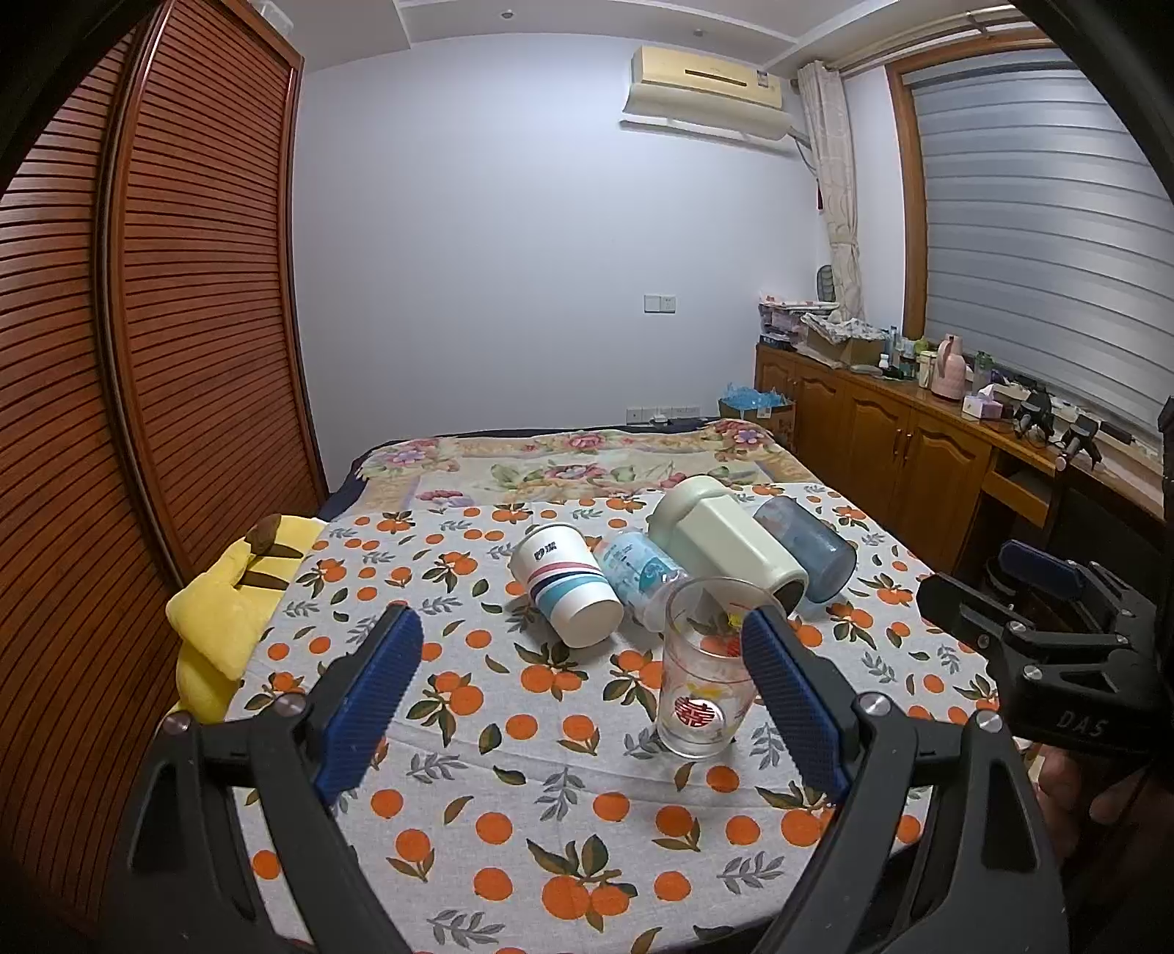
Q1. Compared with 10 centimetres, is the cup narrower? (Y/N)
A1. Y

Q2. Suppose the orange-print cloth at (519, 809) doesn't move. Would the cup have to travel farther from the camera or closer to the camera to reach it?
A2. closer

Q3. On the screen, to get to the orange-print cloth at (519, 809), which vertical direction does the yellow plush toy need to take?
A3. down

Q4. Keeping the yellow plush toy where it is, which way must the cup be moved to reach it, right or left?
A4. left

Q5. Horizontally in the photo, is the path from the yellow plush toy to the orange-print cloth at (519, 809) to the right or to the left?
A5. right

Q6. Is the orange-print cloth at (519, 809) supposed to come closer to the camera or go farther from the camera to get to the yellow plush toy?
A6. farther

